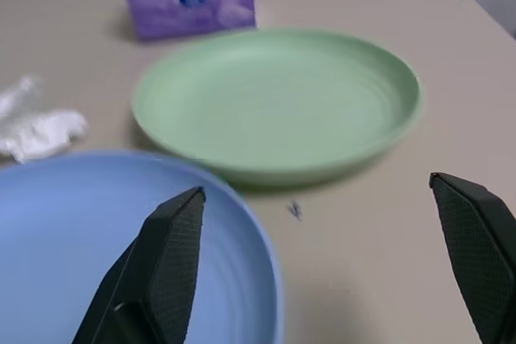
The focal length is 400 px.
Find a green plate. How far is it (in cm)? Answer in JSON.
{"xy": [271, 106], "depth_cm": 29.6}
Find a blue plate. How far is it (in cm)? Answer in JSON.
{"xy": [50, 223], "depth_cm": 20.3}
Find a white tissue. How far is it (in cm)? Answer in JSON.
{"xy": [9, 126], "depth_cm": 25.6}
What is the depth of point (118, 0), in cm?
45.2
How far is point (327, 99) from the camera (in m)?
0.30
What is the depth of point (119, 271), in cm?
8.8
